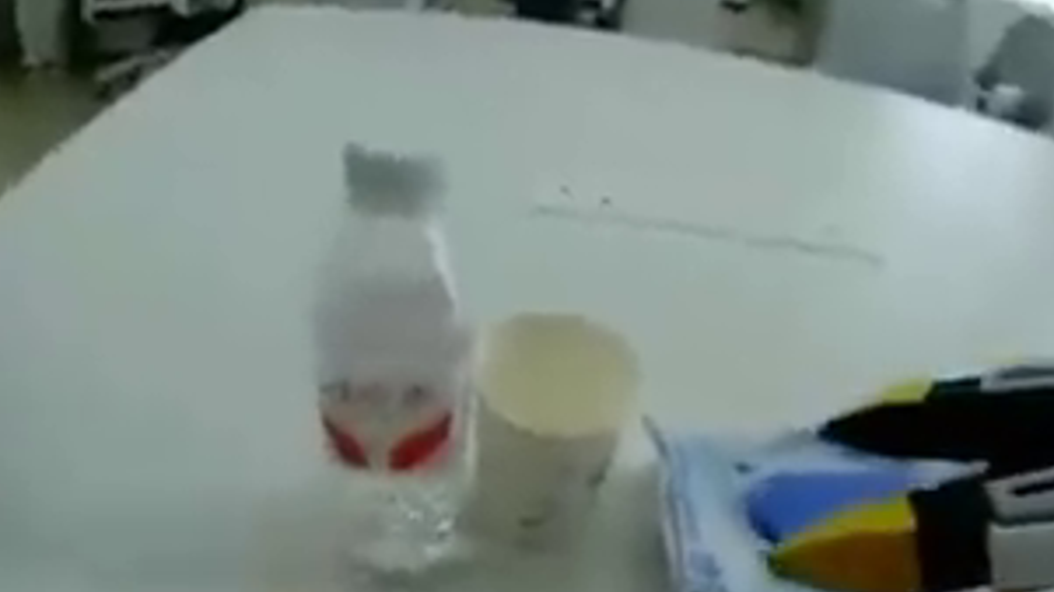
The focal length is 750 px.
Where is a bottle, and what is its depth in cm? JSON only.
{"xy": [386, 313], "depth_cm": 21.8}
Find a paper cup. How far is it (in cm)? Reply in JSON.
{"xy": [558, 376], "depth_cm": 28.9}
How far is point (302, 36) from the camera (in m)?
0.842
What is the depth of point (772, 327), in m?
0.483
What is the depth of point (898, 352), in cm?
48.8
